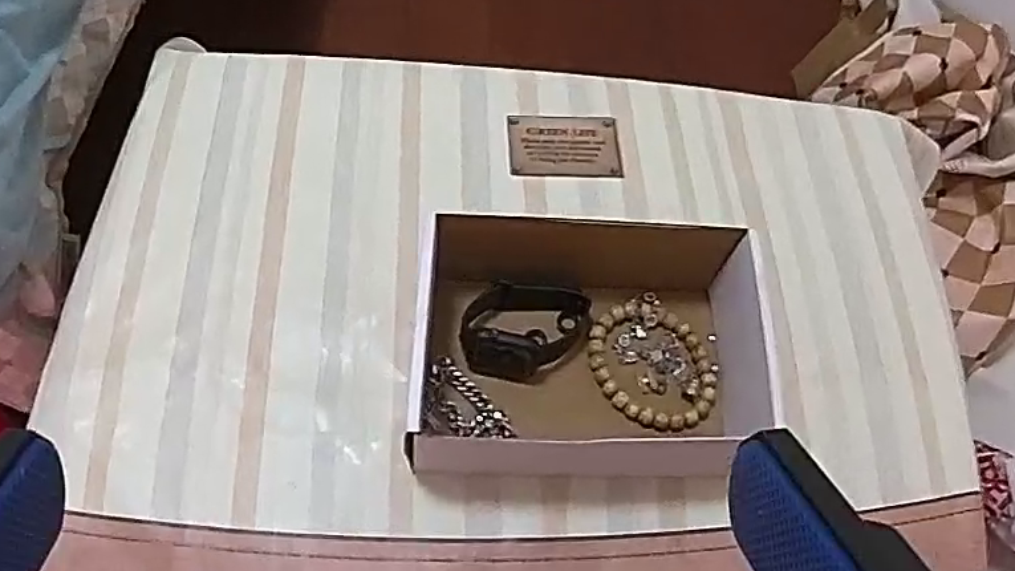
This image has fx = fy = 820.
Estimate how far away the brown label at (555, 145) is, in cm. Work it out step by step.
Physical size ≈ 7.5 cm
Endpoints: (508, 145), (618, 147)
Size in pixels = √((618 − 508)² + (147 − 145)²) = 110 px
Distance = focal length × physical size / size in pixels = 820 × 7.5 / 110 = 55.9 cm
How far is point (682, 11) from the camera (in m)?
1.247
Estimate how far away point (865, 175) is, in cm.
51.4
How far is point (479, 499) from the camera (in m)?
0.406
